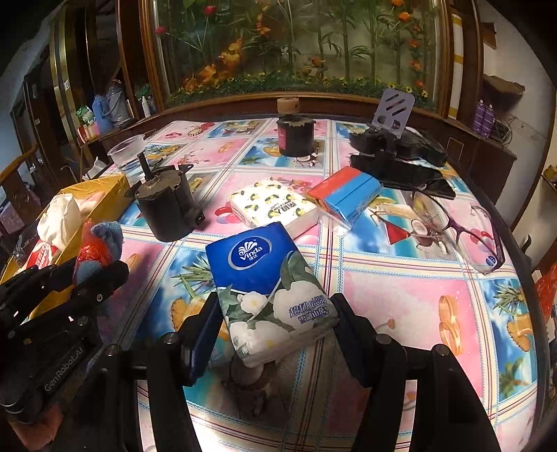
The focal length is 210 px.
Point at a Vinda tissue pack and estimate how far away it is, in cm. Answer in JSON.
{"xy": [268, 278], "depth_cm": 10.9}
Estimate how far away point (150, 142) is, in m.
0.452
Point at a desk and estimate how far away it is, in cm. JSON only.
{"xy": [400, 299], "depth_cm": 14.3}
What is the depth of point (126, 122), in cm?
110.9
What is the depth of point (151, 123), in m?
1.156
